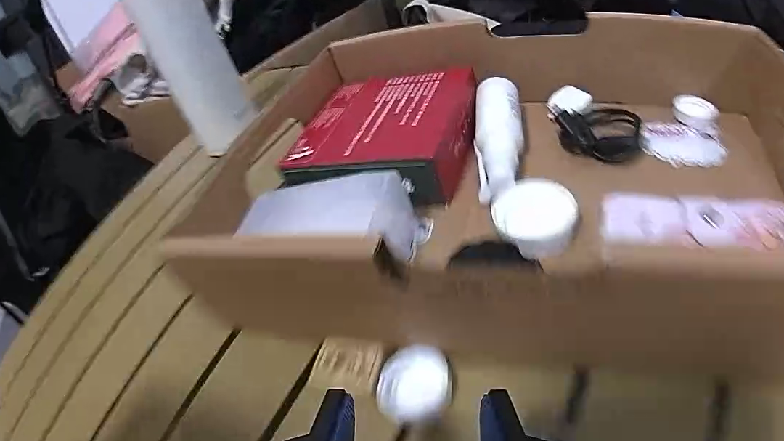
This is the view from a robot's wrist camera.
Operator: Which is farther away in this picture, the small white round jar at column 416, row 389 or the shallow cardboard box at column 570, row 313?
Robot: The small white round jar
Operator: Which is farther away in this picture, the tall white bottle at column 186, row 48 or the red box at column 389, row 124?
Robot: The tall white bottle
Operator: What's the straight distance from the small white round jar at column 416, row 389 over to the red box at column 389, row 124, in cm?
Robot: 15.6cm
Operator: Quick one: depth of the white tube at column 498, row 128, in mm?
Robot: 240mm
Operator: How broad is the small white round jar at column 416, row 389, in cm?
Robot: 3.1cm
